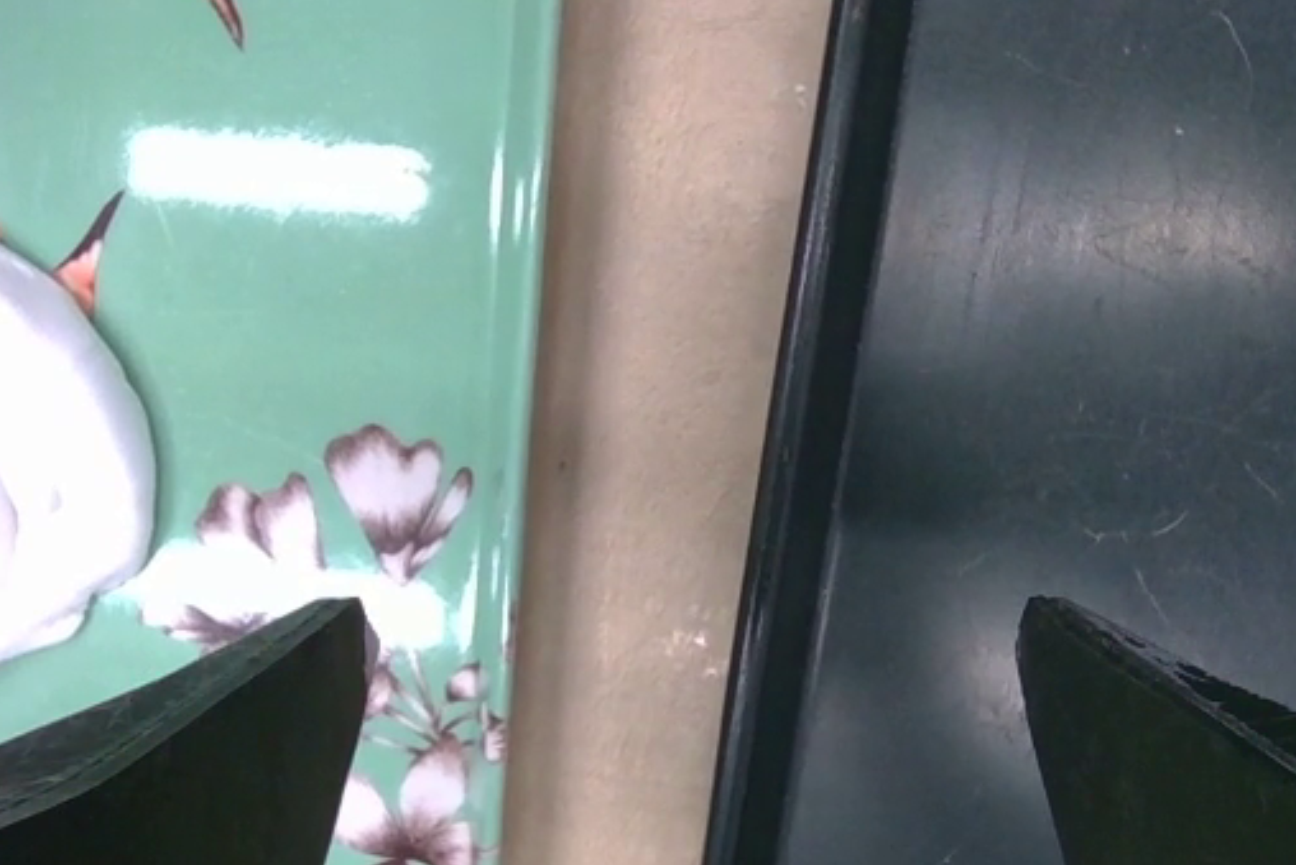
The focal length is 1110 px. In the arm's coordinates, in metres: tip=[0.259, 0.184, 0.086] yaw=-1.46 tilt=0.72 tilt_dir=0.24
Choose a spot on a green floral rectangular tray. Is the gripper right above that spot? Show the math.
Green floral rectangular tray: pixel (80, 80)
Where the gripper would land: (737, 533)
Gap right in the image ≈ -0.127 m
Gap up in the image ≈ 0.089 m
Image right, in the arm's axes = (cos(yaw), sin(yaw)) = (cos(-1.46), sin(-1.46)) = (0.111, -0.994)
Image up, in the arm's axes = (-sin(yaw), cos(yaw)) = (0.994, 0.111)
Move = gap right * image right + gap up * image up = -0.127 * (0.111, -0.994) + 0.089 * (0.994, 0.111) = (0.074, 0.136) m
Goal = tip + move = (0.259, 0.184) + (0.074, 0.136) = (0.333, 0.320) m
Distance to move = sqrt(0.074^2 + 0.136^2) = 0.155 m
Lined up (within 0.02 m)? 0.155 >= 0.02, so no
